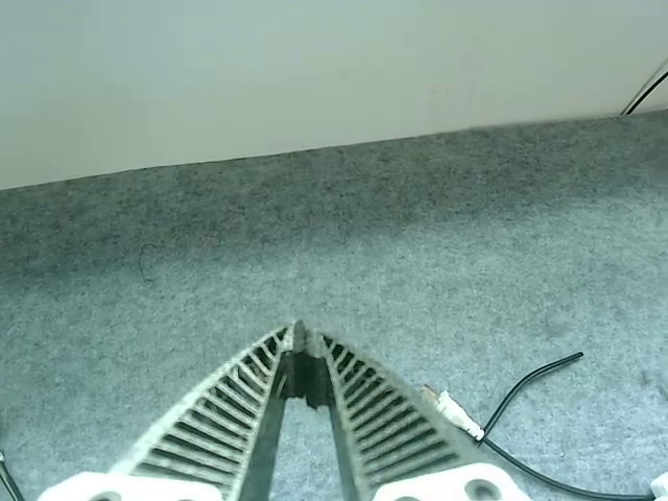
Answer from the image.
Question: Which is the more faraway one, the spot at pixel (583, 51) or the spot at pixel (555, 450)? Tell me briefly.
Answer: Probably the spot at pixel (583, 51).

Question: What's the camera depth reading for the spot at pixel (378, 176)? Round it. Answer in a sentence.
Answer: Its depth is about 45cm.

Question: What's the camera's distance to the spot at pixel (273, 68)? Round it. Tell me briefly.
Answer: Roughly 38cm.

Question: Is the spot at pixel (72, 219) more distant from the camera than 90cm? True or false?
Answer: False.

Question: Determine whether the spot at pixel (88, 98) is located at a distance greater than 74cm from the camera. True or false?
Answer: False.

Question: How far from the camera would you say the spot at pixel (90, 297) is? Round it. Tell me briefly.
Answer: About 38cm from the camera.

